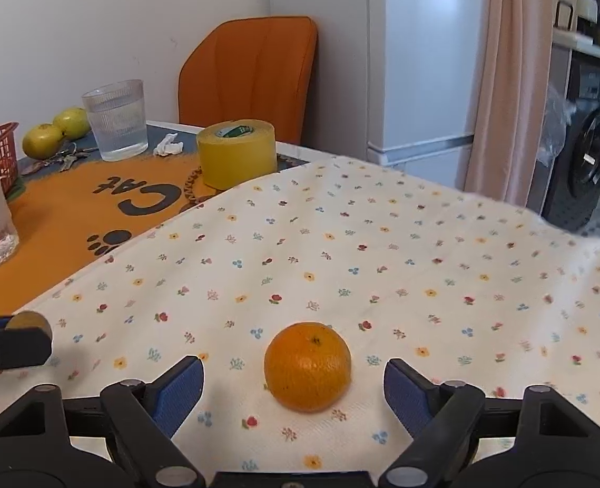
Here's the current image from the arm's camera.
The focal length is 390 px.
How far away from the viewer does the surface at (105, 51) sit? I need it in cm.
Roughly 91.4 cm.
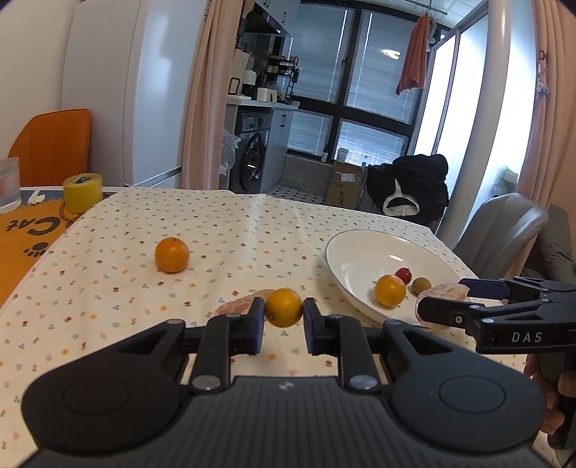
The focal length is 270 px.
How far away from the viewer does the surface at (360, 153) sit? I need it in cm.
Roughly 269.5 cm.
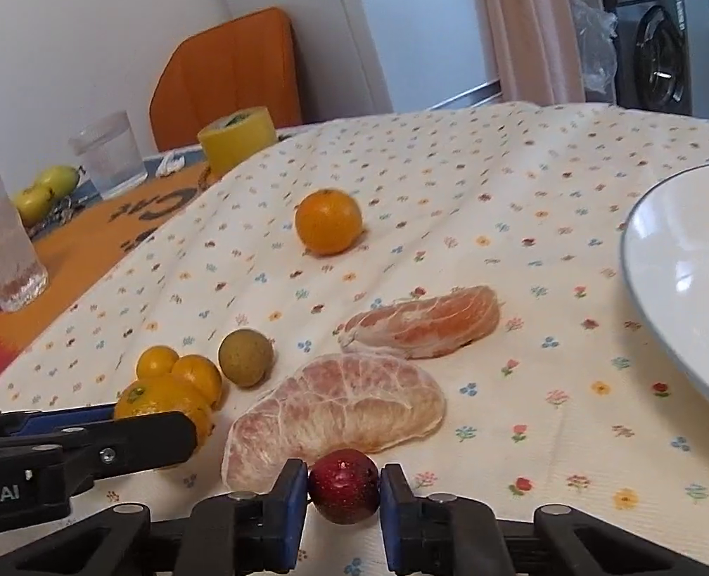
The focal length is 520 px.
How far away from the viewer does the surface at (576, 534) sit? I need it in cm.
Roughly 7.6 cm.
